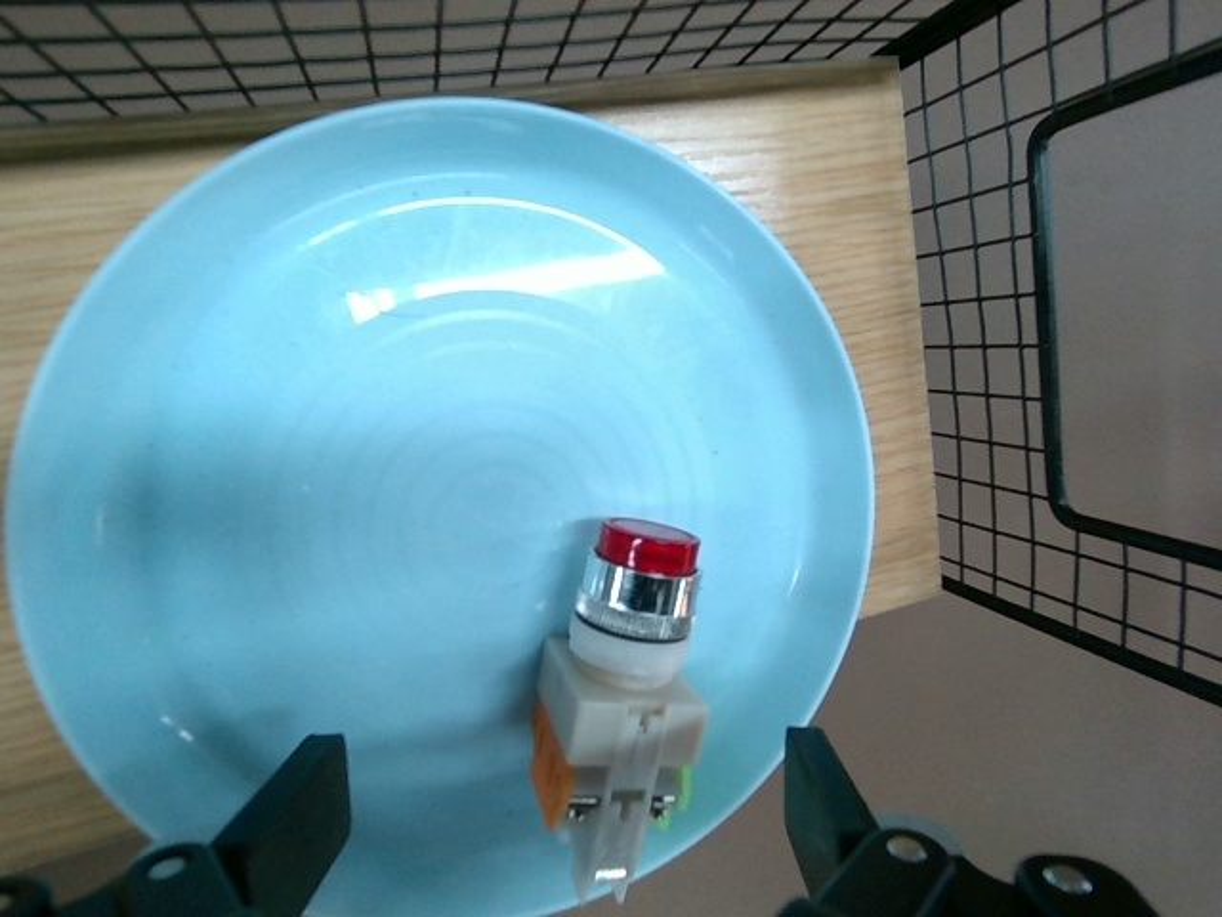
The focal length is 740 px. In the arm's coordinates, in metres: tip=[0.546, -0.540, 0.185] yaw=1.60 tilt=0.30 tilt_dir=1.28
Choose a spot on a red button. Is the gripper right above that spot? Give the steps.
Red button: at (629, 690)
Going straight down, the gripper lands at: (570, 746)
Gap right in the image ≈ 0.014 m
Gap up in the image ≈ 0.011 m
Image right, in the arm's axes = (cos(yaw), sin(yaw)) = (cos(1.60), sin(1.60)) = (-0.029, 1.000)
Image up, in the arm's axes = (-sin(yaw), cos(yaw)) = (-1.000, -0.029)
Move = gap right * image right + gap up * image up = 0.014 * (-0.029, 1.000) + 0.011 * (-1.000, -0.029) = (-0.011, 0.014) m
New position = tip + move = (0.546, -0.540) + (-0.011, 0.014) = (0.535, -0.526) m
Length of the move = sqrt((-0.011)^2 + 0.014^2) = 0.018 m
Lined up (within 0.02 m)? 0.018 < 0.02, so yes
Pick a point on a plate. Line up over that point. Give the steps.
Plate: at (382, 478)
Going straight down, the gripper lands at: (570, 746)
Gap right in the image ≈ -0.035 m
Gap up in the image ≈ 0.058 m
Image right, in the arm's axes = (cos(yaw), sin(yaw)) = (cos(1.60), sin(1.60)) = (-0.029, 1.000)
Image up, in the arm's axes = (-sin(yaw), cos(yaw)) = (-1.000, -0.029)
Move = gap right * image right + gap up * image up = -0.035 * (-0.029, 1.000) + 0.058 * (-1.000, -0.029) = (-0.057, -0.037) m
New position = tip + move = (0.546, -0.540) + (-0.057, -0.037) = (0.489, -0.577) m
Length of the move = sqrt((-0.057)^2 + (-0.037)^2) = 0.068 m
Lined up already (within 0.02 m)? 0.068 >= 0.02, so no
